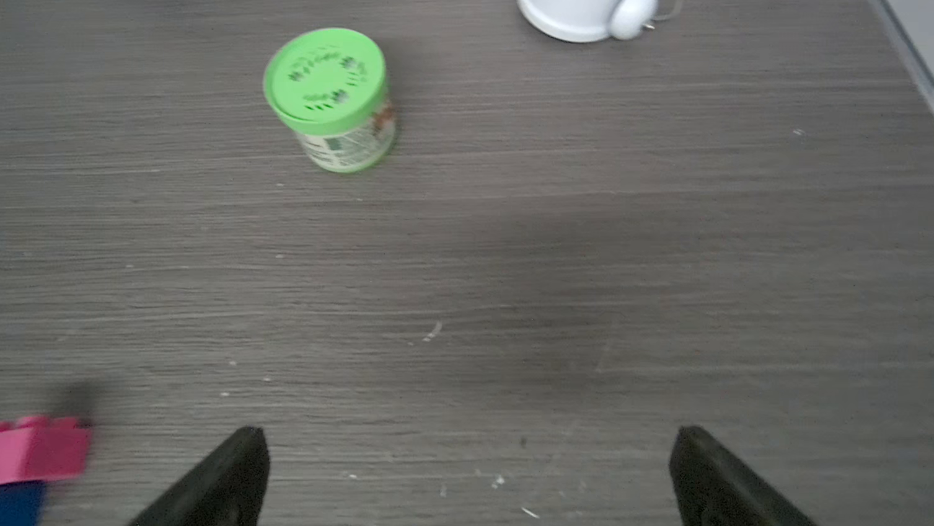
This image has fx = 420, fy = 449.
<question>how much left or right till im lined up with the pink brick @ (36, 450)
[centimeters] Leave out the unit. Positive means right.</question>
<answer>-19.8</answer>
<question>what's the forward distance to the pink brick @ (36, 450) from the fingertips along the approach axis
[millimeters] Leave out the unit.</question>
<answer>55</answer>
